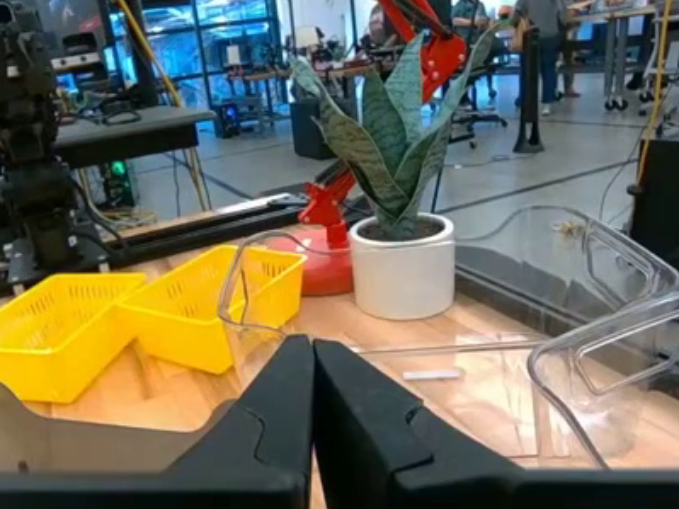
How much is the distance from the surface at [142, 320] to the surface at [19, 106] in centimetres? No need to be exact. 26 centimetres
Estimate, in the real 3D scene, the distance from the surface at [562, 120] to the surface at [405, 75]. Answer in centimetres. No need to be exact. 552 centimetres
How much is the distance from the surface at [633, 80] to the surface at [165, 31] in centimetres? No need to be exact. 427 centimetres
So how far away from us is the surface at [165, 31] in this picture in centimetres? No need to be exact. 507 centimetres
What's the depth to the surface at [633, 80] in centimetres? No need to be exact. 526 centimetres
